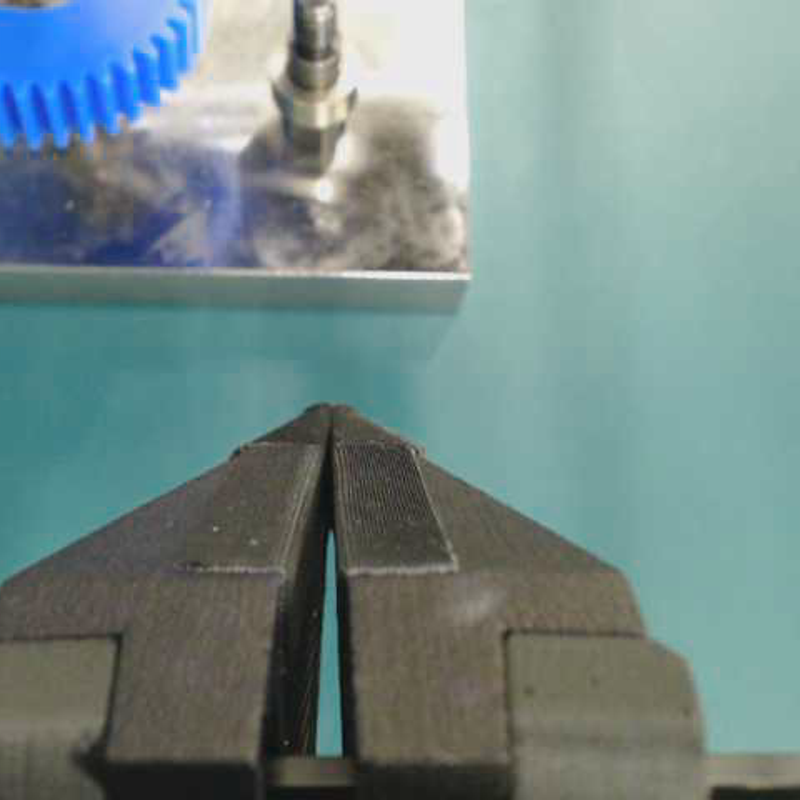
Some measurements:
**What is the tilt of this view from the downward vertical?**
19°.

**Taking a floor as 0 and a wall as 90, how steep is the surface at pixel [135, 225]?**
1°.

